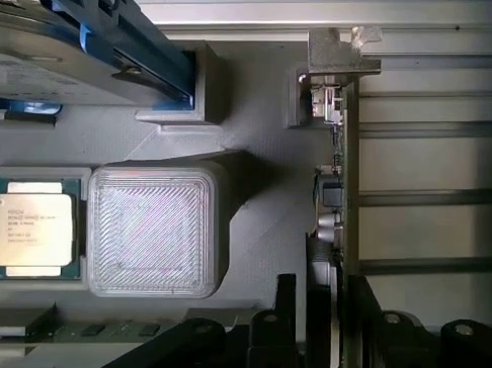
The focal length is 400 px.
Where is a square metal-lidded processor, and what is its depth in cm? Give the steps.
Position in the image: (31, 224)
Opposite edges: (32, 194), (32, 266)
Apparent span = 266 − 194 = 72 px
Physical span ≈ 3.8 cm
Depth = focal length × physical span ÷ apparent span = 400 × 3.8 ÷ 72 = 21.1 cm
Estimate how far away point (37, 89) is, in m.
0.17
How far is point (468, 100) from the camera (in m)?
0.23
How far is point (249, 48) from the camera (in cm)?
22.8
